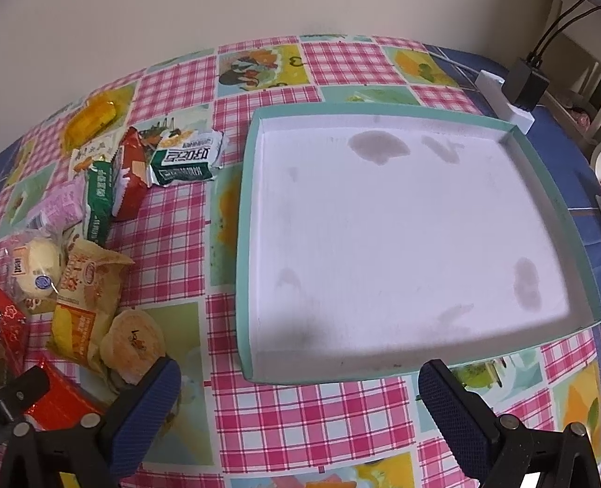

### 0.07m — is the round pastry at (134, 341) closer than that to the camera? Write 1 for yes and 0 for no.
0

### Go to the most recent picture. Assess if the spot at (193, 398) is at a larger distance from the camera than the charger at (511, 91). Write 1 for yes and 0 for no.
0

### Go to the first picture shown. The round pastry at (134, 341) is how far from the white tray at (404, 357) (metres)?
0.174m

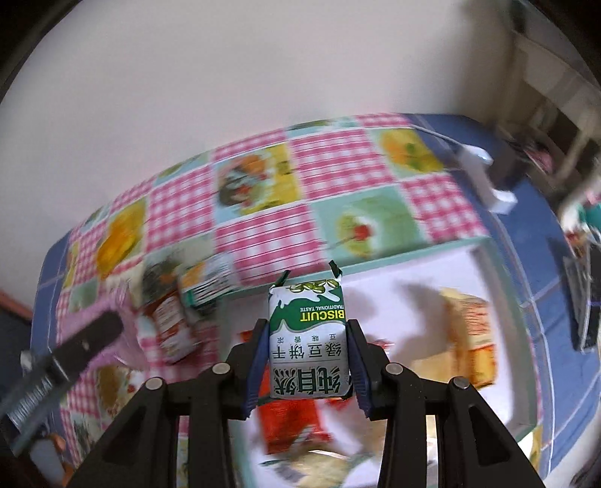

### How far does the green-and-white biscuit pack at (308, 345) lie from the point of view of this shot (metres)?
0.107m

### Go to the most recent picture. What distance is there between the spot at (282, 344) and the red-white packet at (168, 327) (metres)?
0.168m

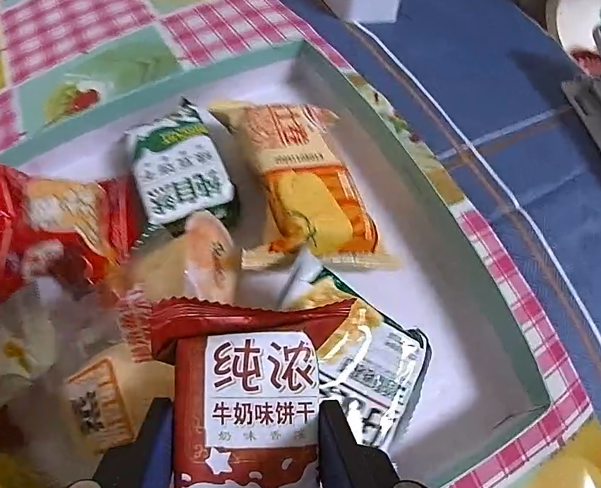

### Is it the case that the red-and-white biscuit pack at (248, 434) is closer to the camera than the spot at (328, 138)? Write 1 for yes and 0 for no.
1

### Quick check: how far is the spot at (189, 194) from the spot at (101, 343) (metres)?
0.080m

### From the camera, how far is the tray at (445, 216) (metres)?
0.191m

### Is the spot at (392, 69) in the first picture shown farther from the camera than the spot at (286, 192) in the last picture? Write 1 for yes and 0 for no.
1

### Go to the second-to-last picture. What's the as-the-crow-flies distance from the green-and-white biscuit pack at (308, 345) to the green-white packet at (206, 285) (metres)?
0.153m

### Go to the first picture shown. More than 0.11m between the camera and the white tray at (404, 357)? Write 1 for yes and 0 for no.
1

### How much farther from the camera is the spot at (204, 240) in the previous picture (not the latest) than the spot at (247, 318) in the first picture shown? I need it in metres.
0.122m

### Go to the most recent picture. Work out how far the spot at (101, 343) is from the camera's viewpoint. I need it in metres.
0.135m

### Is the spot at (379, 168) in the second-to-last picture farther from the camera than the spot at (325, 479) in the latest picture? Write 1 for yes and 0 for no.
1

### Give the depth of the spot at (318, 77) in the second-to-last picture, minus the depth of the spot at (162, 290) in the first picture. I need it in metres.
0.075m

